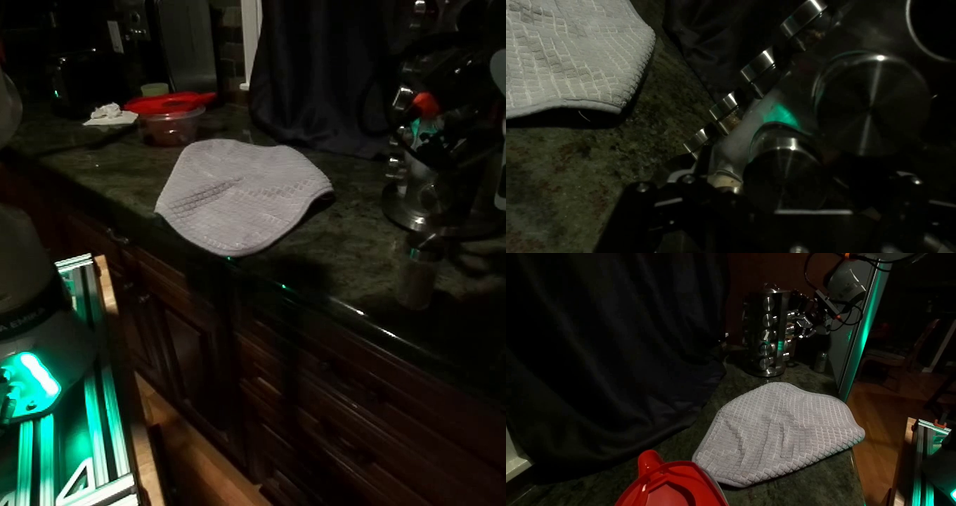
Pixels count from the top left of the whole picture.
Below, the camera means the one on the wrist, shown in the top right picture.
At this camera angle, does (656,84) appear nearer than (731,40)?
Yes

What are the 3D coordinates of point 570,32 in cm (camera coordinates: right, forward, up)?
(-23.7, 37.7, 13.8)

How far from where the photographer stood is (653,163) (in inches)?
12.79

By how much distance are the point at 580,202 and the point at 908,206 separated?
0.261m

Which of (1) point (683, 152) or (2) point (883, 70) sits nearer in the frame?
(2) point (883, 70)

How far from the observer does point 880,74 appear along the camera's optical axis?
11.4 cm

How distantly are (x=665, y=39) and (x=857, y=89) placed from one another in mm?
506

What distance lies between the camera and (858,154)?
0.410 ft

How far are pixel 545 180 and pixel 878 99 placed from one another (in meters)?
0.276

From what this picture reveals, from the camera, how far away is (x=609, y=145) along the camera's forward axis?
0.304 metres

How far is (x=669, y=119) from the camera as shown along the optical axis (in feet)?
1.299

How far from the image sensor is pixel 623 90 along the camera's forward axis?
328mm

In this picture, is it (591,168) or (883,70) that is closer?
(883,70)

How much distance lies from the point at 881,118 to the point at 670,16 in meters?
0.605

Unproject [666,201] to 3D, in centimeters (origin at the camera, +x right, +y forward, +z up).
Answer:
(-2.8, 11.0, -3.2)

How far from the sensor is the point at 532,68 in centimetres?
30.1

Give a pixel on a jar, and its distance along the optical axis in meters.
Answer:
[787, 158], 0.140 meters

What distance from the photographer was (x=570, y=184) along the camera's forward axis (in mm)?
251
